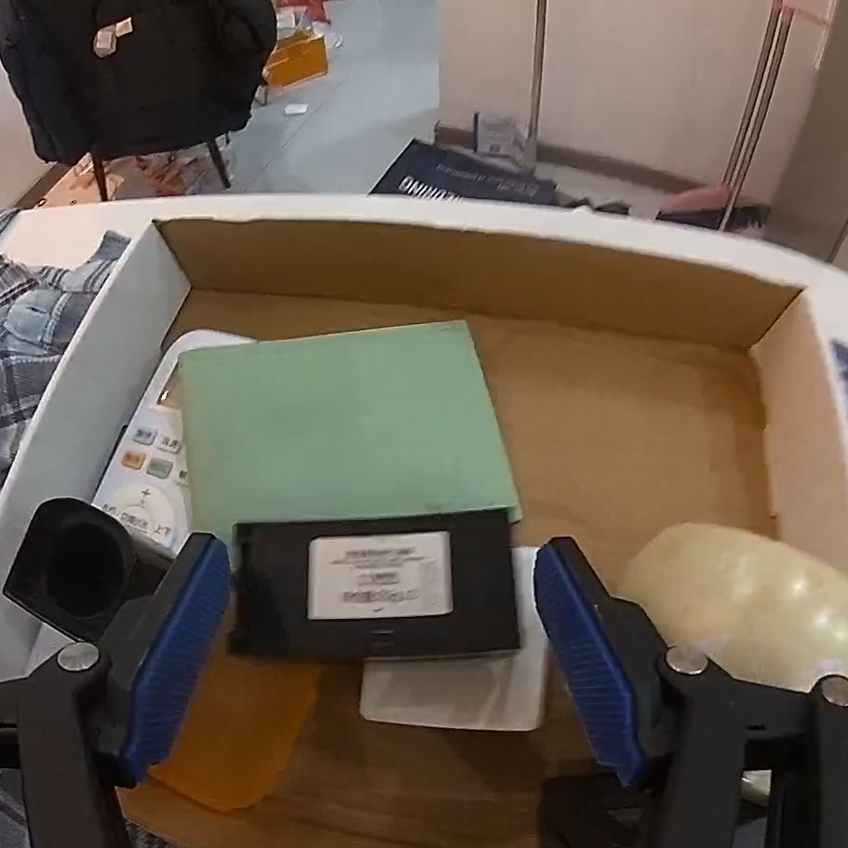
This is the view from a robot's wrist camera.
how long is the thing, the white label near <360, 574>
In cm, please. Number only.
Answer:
3.2
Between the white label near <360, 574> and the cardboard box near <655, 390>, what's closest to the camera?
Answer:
white label
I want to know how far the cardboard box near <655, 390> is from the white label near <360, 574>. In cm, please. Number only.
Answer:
12.2
